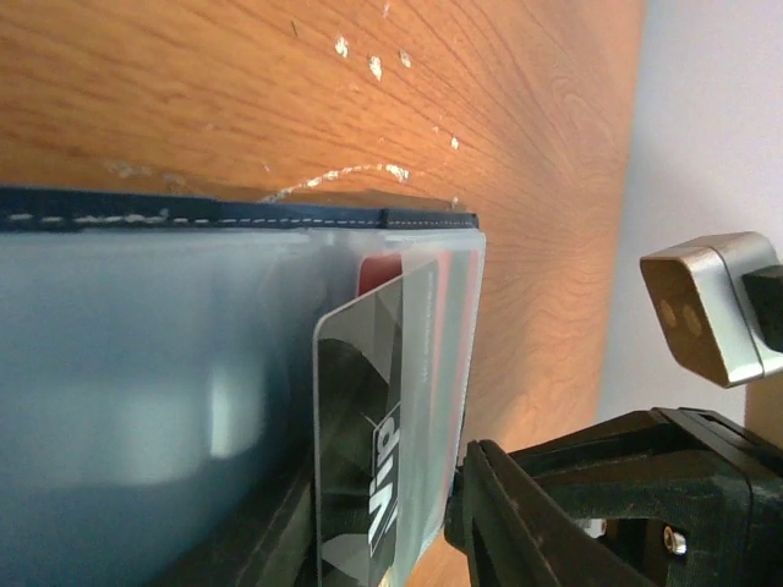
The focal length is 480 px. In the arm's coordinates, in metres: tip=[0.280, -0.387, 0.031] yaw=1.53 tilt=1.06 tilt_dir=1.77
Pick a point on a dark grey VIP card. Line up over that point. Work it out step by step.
Dark grey VIP card: at (368, 465)
Going straight down, the gripper lands at: (369, 461)
Error right in the picture ≈ -0.001 m
Error up in the picture ≈ -0.001 m
Picture right, in the arm's axes = (cos(yaw), sin(yaw)) = (cos(1.53), sin(1.53)) = (0.041, 0.999)
Picture up, in the arm's axes = (-sin(yaw), cos(yaw)) = (-0.999, 0.041)
Move = error right * picture right + error up * picture up = -0.001 * (0.041, 0.999) + (-0.001) * (-0.999, 0.041) = (0.001, -0.001) m
New position = tip + move = (0.280, -0.387) + (0.001, -0.001) = (0.281, -0.388) m
Length of the move = sqrt(0.001^2 + (-0.001)^2) = 0.001 m
Lined up to begin with (within 0.02 m)? 0.001 < 0.02, so yes
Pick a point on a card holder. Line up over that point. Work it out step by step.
Card holder: at (148, 368)
Going straight down, the gripper lands at: (369, 461)
Error right in the picture ≈ -0.038 m
Error up in the picture ≈ 0.030 m
Picture right, in the arm's axes = (cos(yaw), sin(yaw)) = (cos(1.53), sin(1.53)) = (0.041, 0.999)
Picture up, in the arm's axes = (-sin(yaw), cos(yaw)) = (-0.999, 0.041)
Move = error right * picture right + error up * picture up = -0.038 * (0.041, 0.999) + 0.030 * (-0.999, 0.041) = (-0.032, -0.037) m
New position = tip + move = (0.280, -0.387) + (-0.032, -0.037) = (0.248, -0.424) m
Length of the move = sqrt((-0.032)^2 + (-0.037)^2) = 0.049 m
Lined up to begin with (within 0.02 m)? 0.049 >= 0.02, so no
